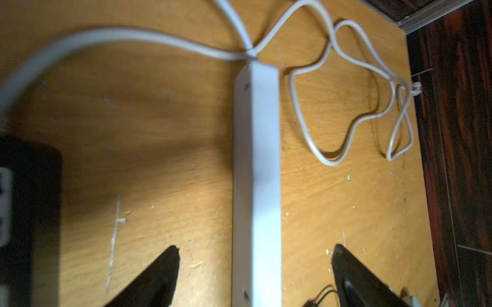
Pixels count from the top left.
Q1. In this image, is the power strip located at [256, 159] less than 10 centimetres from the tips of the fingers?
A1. Yes

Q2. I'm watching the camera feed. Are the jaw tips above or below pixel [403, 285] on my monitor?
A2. Above

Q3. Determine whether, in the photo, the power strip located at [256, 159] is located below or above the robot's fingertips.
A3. Above

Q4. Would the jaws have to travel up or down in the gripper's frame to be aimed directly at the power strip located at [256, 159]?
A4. Up

